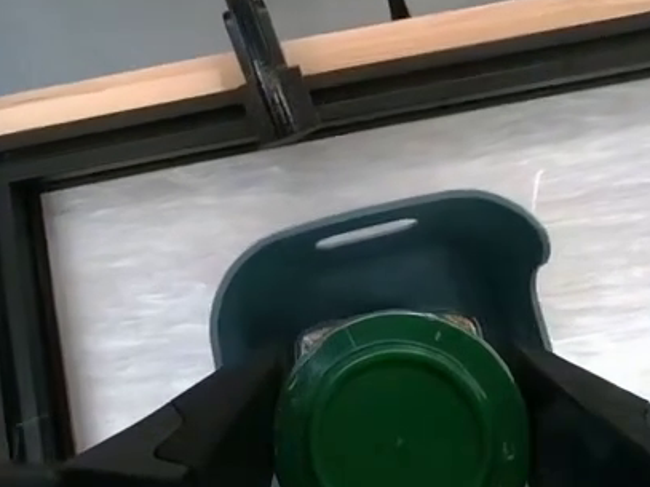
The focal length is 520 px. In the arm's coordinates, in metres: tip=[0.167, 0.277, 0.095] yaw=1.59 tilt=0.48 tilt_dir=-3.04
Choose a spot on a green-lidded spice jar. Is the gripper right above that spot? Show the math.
Green-lidded spice jar: pixel (400, 438)
Going straight down, the gripper lands at: (399, 364)
Gap right in the image ~ -0.001 m
Gap up in the image ~ -0.011 m
Image right, in the arm's axes = (cos(yaw), sin(yaw)) = (cos(1.59), sin(1.59)) = (-0.019, 1.000)
Image up, in the arm's axes = (-sin(yaw), cos(yaw)) = (-1.000, -0.019)
Move = gap right * image right + gap up * image up = -0.001 * (-0.019, 1.000) + (-0.011) * (-1.000, -0.019) = (0.011, -0.001) m
Target = tip + move = (0.167, 0.277) + (0.011, -0.001) = (0.178, 0.276) m
Distance to move = sqrt(0.011**2 + (-0.001)**2) = 0.011 m
Lined up (within 0.02 m)? 0.011 < 0.02, so yes
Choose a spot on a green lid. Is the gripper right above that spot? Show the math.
Green lid: pixel (301, 380)
Going straight down, the gripper lands at: (399, 364)
Gap right in the image ~ -0.017 m
Gap up in the image ~ -0.002 m
Image right, in the arm's axes = (cos(yaw), sin(yaw)) = (cos(1.59), sin(1.59)) = (-0.019, 1.000)
Image up, in the arm's axes = (-sin(yaw), cos(yaw)) = (-1.000, -0.019)
Move = gap right * image right + gap up * image up = -0.017 * (-0.019, 1.000) + (-0.002) * (-1.000, -0.019) = (0.002, -0.017) m
Target = tip + move = (0.167, 0.277) + (0.002, -0.017) = (0.169, 0.260) m
Distance to move = sqrt(0.002**2 + (-0.017)**2) = 0.017 m
Lined up (within 0.02 m)? 0.017 < 0.02, so yes
